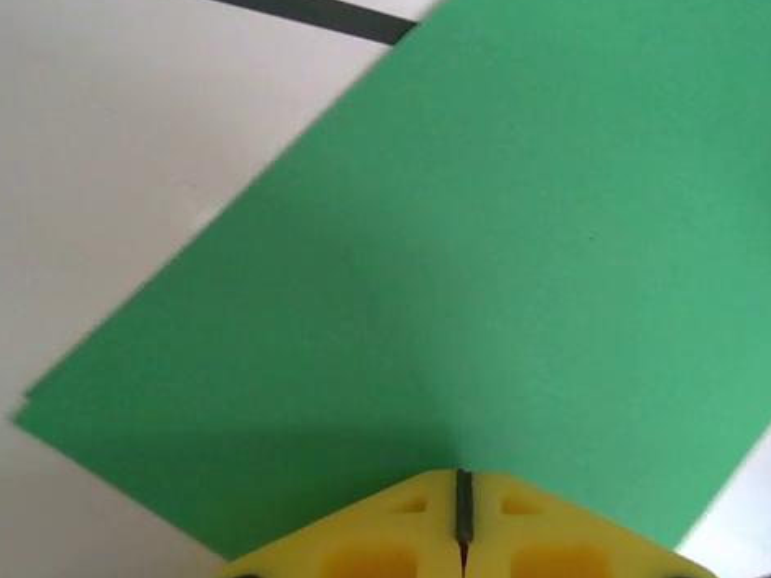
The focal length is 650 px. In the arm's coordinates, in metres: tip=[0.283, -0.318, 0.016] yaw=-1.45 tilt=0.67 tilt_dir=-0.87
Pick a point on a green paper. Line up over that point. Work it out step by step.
Green paper: at (562, 252)
Going straight down, the gripper lands at: (439, 486)
Gap right in the picture ~ 0.021 m
Gap up in the picture ~ 0.035 m
Picture right, in the arm's axes = (cos(yaw), sin(yaw)) = (cos(-1.45), sin(-1.45)) = (0.121, -0.993)
Picture up, in the arm's axes = (-sin(yaw), cos(yaw)) = (0.993, 0.121)
Move = gap right * picture right + gap up * picture up = 0.021 * (0.121, -0.993) + 0.035 * (0.993, 0.121) = (0.037, -0.017) m
New position = tip + move = (0.283, -0.318) + (0.037, -0.017) = (0.320, -0.335) m
Distance to move = sqrt(0.037**2 + (-0.017)**2) = 0.041 m
Lined up before the move (within 0.02 m)? 0.041 >= 0.02, so no
